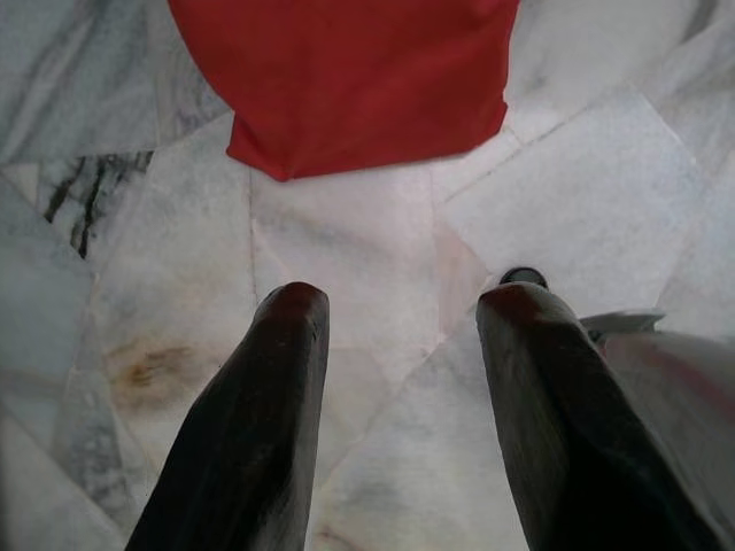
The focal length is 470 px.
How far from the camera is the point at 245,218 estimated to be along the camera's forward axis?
2.207 feet

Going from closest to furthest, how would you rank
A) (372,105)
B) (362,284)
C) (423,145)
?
(372,105), (423,145), (362,284)

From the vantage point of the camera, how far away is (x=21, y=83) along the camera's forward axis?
70.5 centimetres

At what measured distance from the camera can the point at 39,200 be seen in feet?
2.359

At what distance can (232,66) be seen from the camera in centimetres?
45.5

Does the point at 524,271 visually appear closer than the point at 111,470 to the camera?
Yes

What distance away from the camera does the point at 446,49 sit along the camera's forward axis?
42.0 centimetres

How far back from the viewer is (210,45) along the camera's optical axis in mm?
441

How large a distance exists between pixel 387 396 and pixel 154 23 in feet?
2.087

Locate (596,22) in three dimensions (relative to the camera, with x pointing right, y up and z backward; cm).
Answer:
(28.6, 32.4, -59.2)

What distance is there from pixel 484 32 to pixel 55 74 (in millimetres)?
651

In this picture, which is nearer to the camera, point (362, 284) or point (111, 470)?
point (362, 284)

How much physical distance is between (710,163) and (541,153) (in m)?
0.208

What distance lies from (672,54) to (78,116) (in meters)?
0.831

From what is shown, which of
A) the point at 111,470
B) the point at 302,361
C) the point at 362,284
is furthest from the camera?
the point at 111,470

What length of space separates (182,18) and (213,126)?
0.827 feet

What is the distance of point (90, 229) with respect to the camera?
711 millimetres

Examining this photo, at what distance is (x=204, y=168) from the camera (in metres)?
0.674

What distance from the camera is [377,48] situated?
41.8 cm

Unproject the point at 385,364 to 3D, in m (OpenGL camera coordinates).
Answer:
(0.018, -0.127, -0.664)

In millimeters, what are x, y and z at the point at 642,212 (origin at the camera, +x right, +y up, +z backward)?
(349, 81, -600)

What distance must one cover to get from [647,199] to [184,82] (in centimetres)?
65.6
